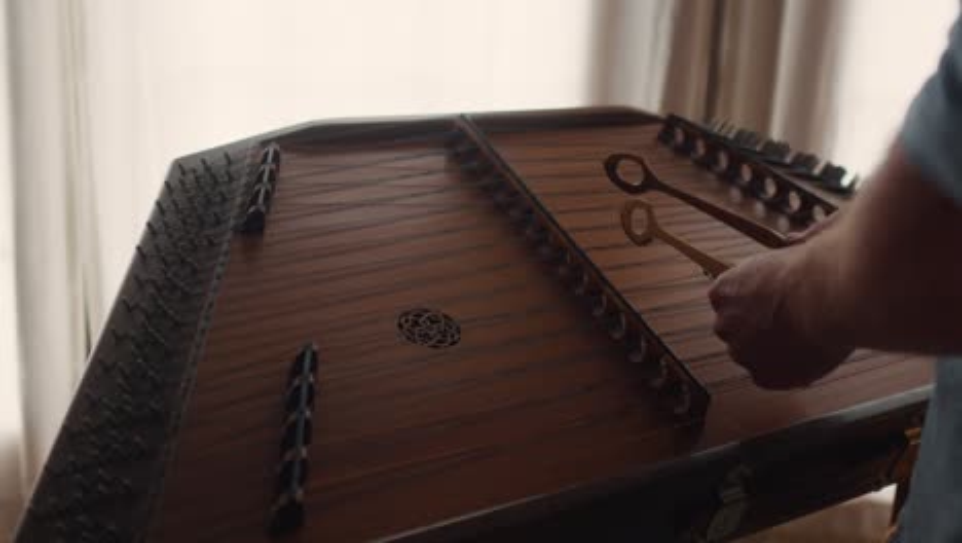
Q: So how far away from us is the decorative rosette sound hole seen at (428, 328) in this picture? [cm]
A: ~158 cm
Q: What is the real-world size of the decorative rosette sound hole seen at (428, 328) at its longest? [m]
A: ~0.06 m
